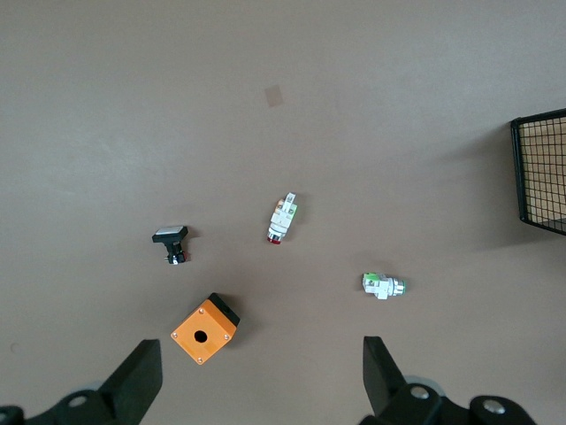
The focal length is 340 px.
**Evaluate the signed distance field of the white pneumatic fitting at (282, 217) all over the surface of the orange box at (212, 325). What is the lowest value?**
Around 5.5 inches

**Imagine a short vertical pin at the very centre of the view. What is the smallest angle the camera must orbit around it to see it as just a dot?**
Around 12 degrees

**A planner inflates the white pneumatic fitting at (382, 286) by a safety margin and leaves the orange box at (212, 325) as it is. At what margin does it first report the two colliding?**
Around 8.5 inches

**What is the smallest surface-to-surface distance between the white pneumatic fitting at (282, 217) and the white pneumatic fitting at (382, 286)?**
Around 5.6 inches

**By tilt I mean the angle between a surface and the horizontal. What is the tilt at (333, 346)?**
Around 0 degrees

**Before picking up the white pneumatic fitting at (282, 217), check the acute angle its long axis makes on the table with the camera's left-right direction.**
Around 69 degrees

